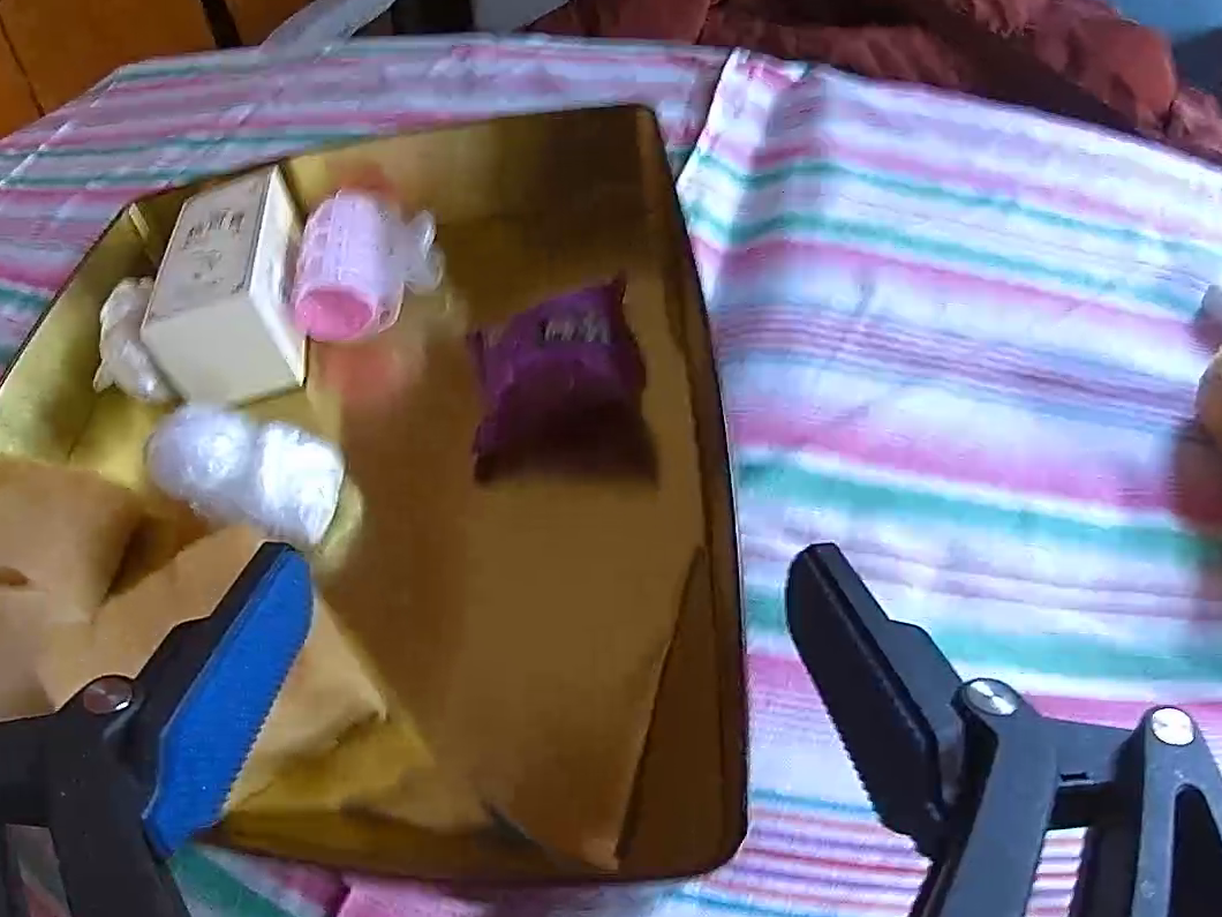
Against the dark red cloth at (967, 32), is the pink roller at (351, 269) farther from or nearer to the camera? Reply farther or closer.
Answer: Closer.
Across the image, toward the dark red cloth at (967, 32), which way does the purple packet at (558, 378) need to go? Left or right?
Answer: Right.
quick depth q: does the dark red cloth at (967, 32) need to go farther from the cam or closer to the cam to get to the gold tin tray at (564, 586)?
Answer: Closer.
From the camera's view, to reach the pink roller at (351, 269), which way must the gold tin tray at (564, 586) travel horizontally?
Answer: Left.
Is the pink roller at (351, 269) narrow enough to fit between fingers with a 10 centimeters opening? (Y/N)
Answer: Y.
